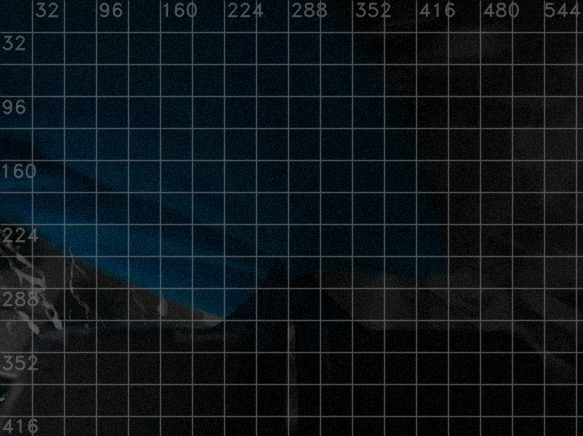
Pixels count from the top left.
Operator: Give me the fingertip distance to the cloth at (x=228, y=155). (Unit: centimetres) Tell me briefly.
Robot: approx 5.4 cm
